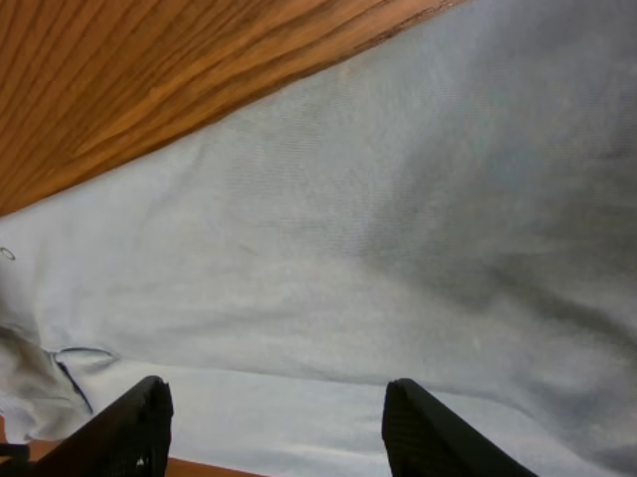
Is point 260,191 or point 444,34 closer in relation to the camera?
point 444,34

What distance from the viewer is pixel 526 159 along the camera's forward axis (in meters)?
0.148

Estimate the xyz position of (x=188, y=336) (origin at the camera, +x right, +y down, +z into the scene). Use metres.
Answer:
(-0.083, 0.063, 0.279)

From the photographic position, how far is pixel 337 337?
22.1cm

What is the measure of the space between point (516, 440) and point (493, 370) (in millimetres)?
40

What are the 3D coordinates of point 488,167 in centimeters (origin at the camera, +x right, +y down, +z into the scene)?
(5.6, -2.4, 15.4)

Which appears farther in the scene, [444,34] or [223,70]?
[223,70]

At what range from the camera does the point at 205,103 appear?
191 mm

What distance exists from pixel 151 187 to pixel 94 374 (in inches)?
9.13

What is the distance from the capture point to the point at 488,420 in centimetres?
20.7

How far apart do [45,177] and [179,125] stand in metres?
0.129

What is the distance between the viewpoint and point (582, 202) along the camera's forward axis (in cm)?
14.8

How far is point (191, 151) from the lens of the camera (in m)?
0.205

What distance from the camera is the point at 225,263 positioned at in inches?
9.11

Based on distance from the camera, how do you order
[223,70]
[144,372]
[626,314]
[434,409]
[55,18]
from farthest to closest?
[144,372], [55,18], [223,70], [626,314], [434,409]

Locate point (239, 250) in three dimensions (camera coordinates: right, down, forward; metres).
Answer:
(-0.040, 0.006, 0.222)

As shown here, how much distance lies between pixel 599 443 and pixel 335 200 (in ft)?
0.470

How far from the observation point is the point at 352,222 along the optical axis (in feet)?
0.614

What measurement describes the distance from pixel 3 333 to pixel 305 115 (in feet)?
1.396

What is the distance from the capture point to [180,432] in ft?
1.148

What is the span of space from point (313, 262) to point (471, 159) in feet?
0.271

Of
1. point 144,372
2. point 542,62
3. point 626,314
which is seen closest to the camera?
point 542,62
